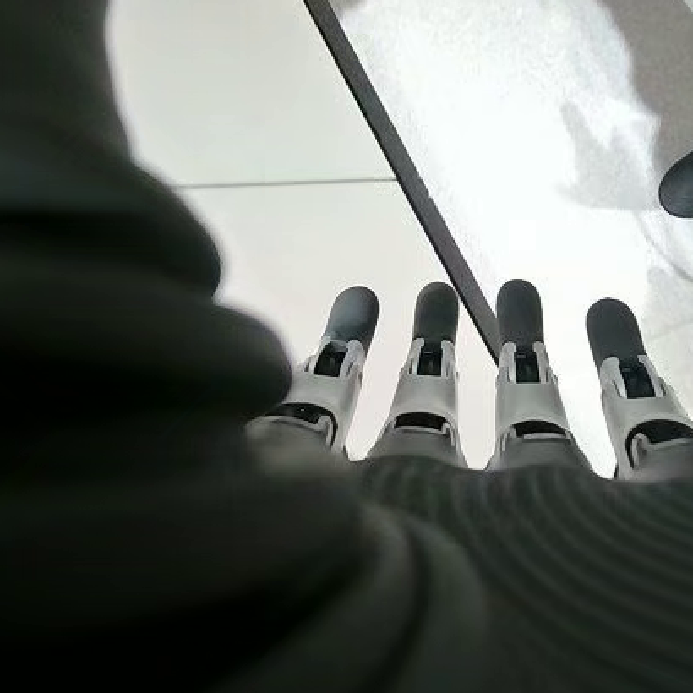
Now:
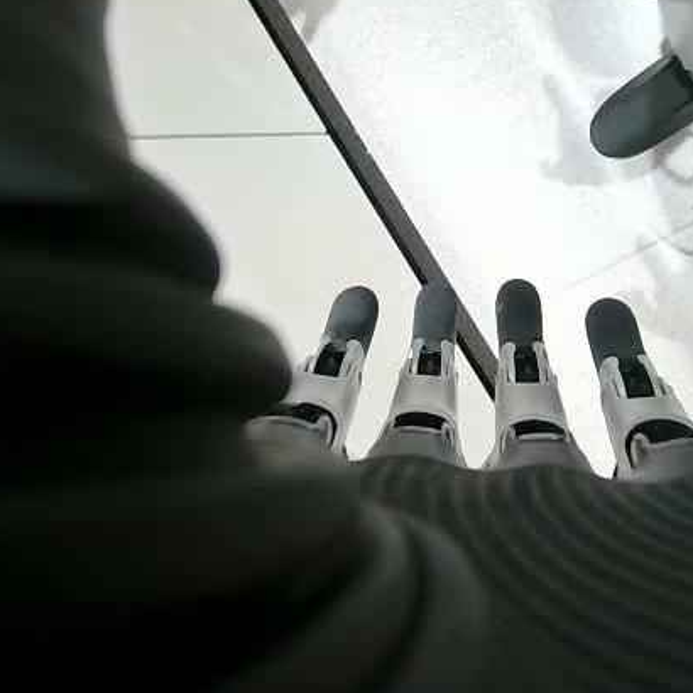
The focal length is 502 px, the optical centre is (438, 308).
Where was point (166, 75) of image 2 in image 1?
[253, 123]
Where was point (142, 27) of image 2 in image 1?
[234, 77]
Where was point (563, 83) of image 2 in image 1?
[633, 144]
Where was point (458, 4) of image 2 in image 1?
[533, 63]
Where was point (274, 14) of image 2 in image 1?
[350, 63]
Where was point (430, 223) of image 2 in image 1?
[487, 272]
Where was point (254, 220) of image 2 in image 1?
[327, 268]
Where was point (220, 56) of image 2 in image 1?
[302, 105]
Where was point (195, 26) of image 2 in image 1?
[280, 75]
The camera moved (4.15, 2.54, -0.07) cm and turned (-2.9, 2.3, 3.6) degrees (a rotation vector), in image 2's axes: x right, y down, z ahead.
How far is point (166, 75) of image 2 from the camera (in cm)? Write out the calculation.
In image 1: (253, 123)
Lens distortion: small
Without the rotation = (253, 123) rotated by (2.9, -2.3, -3.6) degrees = (213, 103)
Shift in x = 213 - 166 = 47 px
Pixels from centre = 213 - 438 = -225 px
Depth = (focal length × move right - pixels from centre × move ahead) / shift = (502 × 4.15 - (-225) × (-0.07)) / 47 = (2083.3 - 15.75) / 47 = 2067.55 / 47 = 44.0 cm
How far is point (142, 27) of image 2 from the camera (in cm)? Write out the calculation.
In image 1: (234, 77)
Lens distortion: small
Without the rotation = (234, 77) rotated by (2.9, -2.3, -3.6) degrees = (189, 56)
Shift in x = 189 - 142 = 47 px
Pixels from centre = 189 - 438 = -249 px
Depth = (focal length × move right - pixels from centre × move ahead) / shift = (502 × 4.15 - (-249) × (-0.07)) / 47 = (2083.3 - 17.43) / 47 = 2065.87 / 47 = 44.0 cm
